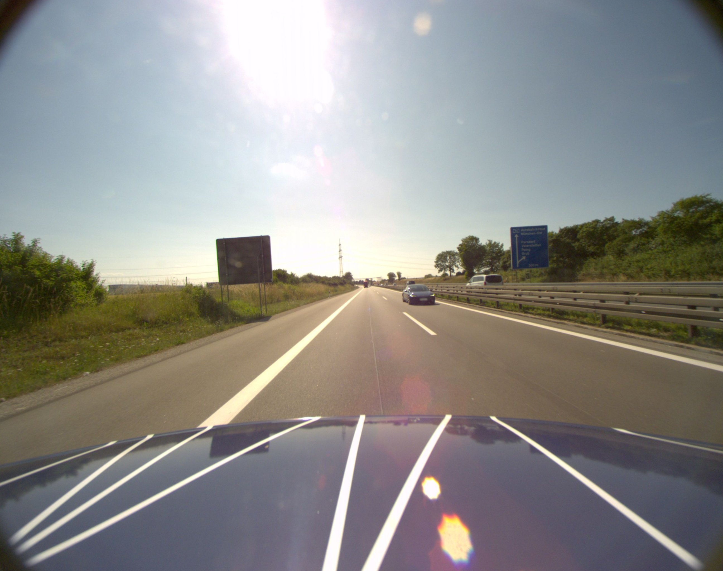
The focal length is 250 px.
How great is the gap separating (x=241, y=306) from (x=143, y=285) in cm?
602

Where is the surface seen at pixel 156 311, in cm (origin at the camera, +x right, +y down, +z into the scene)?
(-834, 91, 1027)

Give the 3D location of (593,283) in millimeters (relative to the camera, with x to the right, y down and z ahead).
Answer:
(20450, -451, 22486)

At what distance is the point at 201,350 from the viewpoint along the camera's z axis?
7.08 meters

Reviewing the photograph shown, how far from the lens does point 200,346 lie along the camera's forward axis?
7.64 meters

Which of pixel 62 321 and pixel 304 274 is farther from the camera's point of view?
pixel 304 274

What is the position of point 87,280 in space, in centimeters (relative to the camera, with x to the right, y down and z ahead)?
(-1054, -28, 972)

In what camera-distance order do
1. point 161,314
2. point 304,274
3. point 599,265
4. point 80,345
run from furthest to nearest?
point 304,274 > point 599,265 > point 161,314 > point 80,345

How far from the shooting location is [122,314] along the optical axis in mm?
9119

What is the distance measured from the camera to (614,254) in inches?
1063

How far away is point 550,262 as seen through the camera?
35.4m

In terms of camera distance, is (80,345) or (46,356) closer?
(46,356)

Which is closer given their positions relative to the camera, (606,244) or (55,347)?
(55,347)

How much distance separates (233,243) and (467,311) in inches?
575

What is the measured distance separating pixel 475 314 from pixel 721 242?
22479mm

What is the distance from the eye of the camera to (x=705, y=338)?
5156 mm

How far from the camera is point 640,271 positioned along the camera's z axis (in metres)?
23.3

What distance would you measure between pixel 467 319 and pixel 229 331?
33.1 feet

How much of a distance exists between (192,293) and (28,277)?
567 centimetres

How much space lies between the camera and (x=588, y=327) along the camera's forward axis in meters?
7.69

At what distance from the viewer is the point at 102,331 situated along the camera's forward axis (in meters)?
7.86

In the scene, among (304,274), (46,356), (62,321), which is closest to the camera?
(46,356)

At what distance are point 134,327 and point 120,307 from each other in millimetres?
956
